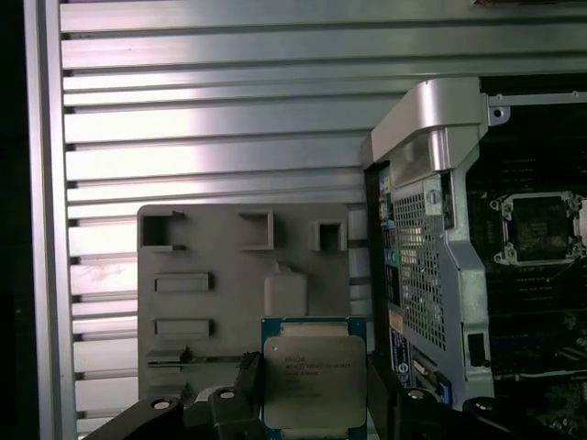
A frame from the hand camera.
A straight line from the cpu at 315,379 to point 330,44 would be 35.9 centimetres long.
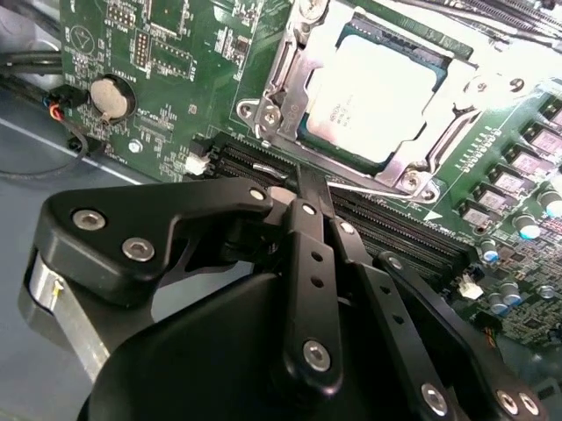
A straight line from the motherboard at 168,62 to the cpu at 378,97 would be 9.5 centimetres long.
